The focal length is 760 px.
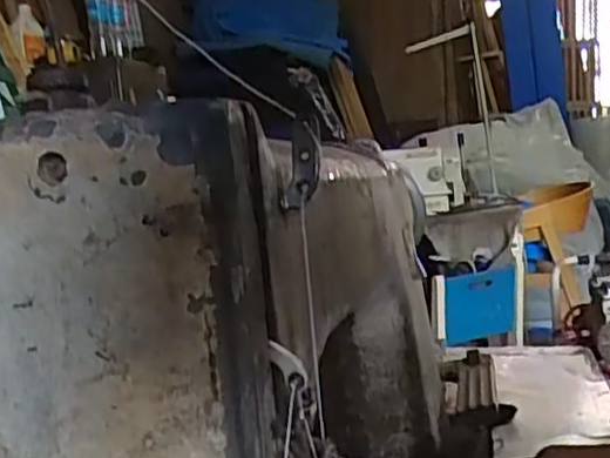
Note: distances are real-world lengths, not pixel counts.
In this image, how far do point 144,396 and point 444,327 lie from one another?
71.77 inches

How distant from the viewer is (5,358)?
18.4 cm

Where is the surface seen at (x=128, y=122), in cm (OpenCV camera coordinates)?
(-4.0, -2.4, 17.2)

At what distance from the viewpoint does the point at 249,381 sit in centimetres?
18.3

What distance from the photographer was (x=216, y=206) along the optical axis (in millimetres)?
173

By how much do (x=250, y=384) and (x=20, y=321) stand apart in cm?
5.8

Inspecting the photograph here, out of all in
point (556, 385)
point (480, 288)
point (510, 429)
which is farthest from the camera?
point (480, 288)

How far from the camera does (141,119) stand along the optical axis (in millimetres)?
172

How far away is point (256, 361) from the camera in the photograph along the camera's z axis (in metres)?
0.187

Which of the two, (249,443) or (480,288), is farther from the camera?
(480,288)

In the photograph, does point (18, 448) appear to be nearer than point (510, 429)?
Yes

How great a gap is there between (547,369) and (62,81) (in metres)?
0.594

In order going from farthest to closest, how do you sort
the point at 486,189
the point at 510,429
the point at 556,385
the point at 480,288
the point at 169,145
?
the point at 486,189 > the point at 480,288 > the point at 556,385 > the point at 510,429 > the point at 169,145

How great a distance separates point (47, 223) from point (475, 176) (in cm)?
272.6

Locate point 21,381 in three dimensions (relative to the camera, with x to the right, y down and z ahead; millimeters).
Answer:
(-69, 37, 183)

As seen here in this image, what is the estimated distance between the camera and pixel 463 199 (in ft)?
7.562

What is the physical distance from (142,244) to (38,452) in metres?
0.059

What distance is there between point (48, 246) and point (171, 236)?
31mm

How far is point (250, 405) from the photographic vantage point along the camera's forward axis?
18.4cm

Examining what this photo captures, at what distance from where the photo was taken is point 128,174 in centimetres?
17.2

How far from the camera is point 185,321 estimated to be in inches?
6.84

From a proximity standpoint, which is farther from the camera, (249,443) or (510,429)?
(510,429)

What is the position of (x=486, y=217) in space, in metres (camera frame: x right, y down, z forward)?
(0.498, -0.031, 2.115)
